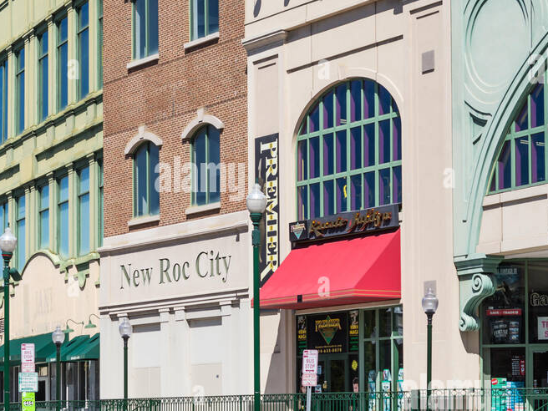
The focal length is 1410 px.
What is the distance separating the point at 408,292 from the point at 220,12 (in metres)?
10.9

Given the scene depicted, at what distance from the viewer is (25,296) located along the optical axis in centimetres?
5048

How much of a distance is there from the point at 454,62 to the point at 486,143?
7.13 ft

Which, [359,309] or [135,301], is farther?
[135,301]

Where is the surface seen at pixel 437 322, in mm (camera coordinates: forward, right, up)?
(32406, 3718, -2677)

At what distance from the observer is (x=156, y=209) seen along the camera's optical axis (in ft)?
137

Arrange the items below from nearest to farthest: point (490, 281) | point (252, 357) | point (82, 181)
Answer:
point (490, 281)
point (252, 357)
point (82, 181)

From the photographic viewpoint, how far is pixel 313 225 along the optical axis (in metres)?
36.0

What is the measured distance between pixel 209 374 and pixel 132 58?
10.3 meters

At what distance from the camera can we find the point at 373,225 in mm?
34485

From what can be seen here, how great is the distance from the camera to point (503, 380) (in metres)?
31.7

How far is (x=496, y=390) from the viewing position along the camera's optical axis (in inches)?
1209

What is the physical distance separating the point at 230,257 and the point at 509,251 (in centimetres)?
949

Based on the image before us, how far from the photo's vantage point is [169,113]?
41.1 m

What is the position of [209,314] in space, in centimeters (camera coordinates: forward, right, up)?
(3947, -181, -305)

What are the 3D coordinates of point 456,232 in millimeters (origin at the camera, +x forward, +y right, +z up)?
(32289, 4134, -617)

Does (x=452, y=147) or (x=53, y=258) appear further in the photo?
(x=53, y=258)

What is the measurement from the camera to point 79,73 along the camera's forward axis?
47.1 meters

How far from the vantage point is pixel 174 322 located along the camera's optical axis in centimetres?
4103

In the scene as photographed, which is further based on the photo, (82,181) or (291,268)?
(82,181)

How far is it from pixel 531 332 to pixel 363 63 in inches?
315

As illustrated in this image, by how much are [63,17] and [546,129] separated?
23.0m

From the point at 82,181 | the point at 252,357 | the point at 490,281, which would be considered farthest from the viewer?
the point at 82,181
